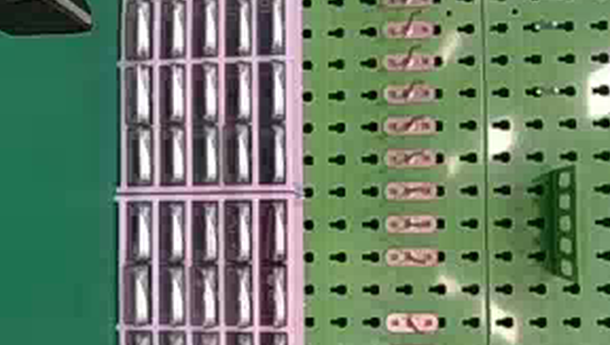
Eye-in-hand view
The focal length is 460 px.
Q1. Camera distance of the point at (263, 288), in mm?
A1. Approx. 552 millimeters

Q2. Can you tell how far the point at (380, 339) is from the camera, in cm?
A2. Approx. 68.1 centimeters

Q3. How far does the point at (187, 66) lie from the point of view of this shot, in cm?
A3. Approx. 58.7 centimeters

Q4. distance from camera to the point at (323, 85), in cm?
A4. Approx. 72.5 centimeters

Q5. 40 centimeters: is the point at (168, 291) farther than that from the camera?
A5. Yes

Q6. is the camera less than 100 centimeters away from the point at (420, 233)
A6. Yes

